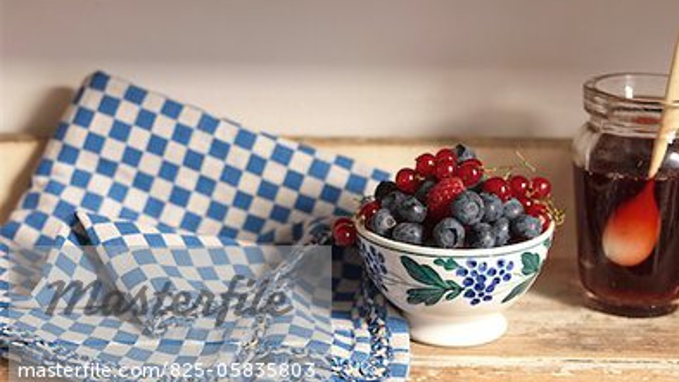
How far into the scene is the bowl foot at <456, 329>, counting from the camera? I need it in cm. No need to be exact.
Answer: 97 centimeters
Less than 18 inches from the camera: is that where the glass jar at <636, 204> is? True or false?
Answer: False
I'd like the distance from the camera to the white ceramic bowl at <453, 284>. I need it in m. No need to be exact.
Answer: 0.94 meters
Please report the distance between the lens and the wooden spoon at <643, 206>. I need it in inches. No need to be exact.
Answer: 39 inches
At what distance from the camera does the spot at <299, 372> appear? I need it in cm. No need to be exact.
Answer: 93 centimeters
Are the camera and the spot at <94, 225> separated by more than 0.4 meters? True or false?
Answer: True
